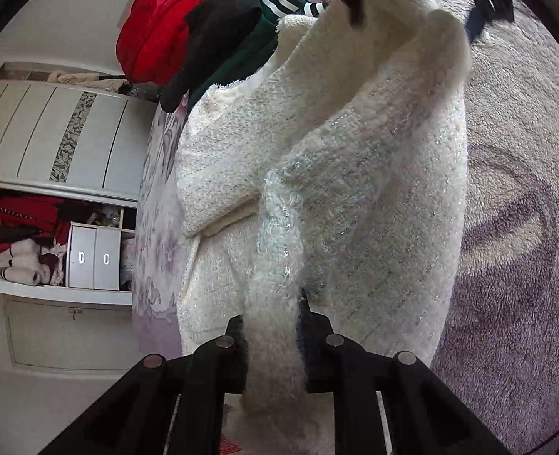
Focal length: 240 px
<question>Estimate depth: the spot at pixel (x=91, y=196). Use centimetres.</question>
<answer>about 115.6 centimetres</answer>
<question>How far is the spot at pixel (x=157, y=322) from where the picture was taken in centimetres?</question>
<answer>about 53.4 centimetres</answer>
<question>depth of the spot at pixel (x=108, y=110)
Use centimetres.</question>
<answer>about 124.4 centimetres</answer>
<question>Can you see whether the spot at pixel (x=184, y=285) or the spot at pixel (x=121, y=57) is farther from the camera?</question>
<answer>the spot at pixel (x=121, y=57)</answer>
